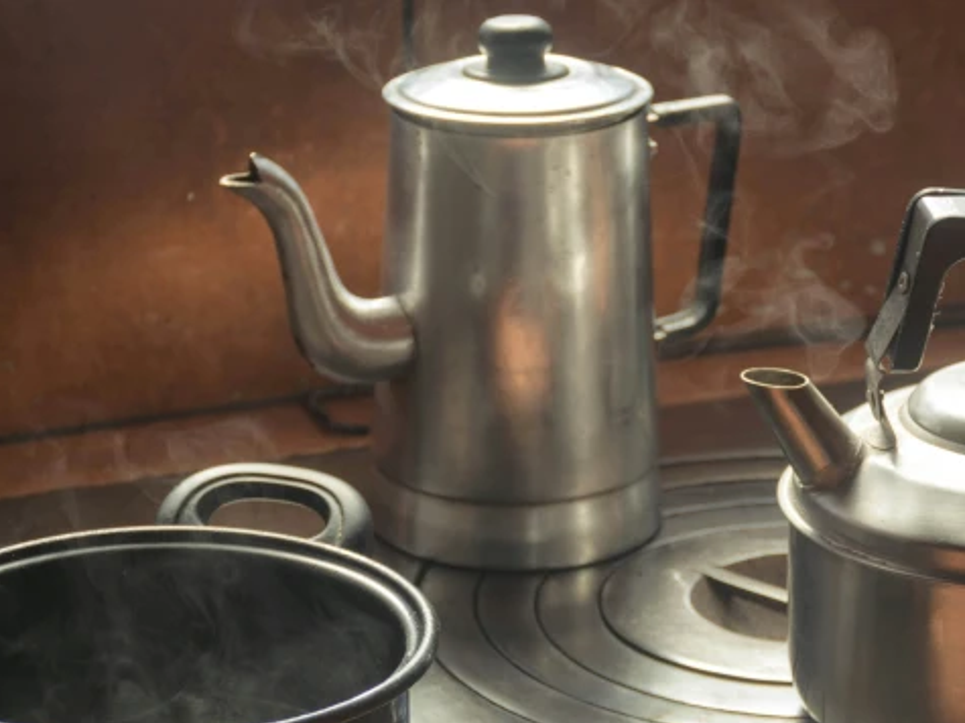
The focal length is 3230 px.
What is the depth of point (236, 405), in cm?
166.8
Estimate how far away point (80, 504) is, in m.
1.547
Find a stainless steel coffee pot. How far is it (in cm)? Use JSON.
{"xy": [508, 301], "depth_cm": 143.8}
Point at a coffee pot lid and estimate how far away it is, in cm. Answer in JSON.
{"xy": [519, 86], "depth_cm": 143.2}
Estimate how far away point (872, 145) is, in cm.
173.8
